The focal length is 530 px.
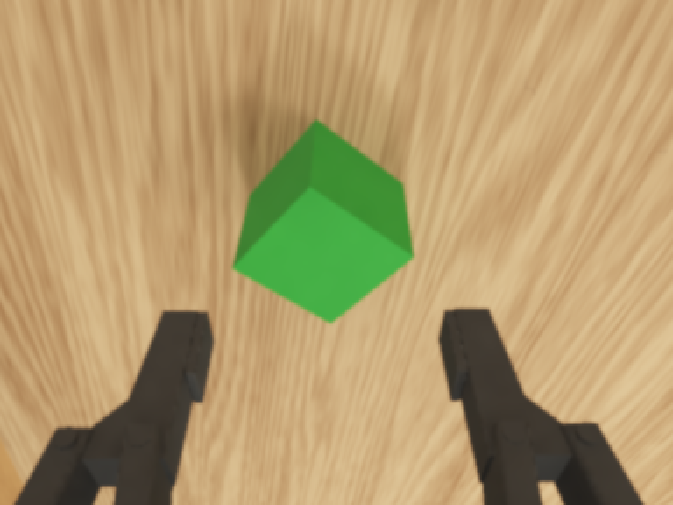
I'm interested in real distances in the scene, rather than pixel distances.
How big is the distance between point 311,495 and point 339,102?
0.958ft

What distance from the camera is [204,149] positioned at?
19.2 cm

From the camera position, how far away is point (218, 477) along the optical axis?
357 millimetres

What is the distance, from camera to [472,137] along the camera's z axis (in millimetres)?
188

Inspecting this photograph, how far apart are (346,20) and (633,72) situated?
0.094 m

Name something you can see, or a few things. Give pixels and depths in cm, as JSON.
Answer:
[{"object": "block", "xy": [325, 227], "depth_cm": 16.2}]

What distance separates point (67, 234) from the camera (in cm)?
21.9

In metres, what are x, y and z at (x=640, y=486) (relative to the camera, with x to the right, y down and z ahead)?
(0.198, 0.153, 0.355)

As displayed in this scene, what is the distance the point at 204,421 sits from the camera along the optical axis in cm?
31.2

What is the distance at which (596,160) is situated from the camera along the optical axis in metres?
0.193

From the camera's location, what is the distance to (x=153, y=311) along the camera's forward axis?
0.819 ft

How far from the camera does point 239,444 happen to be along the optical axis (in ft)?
1.077

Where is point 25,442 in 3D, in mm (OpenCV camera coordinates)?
(-196, 119, 331)
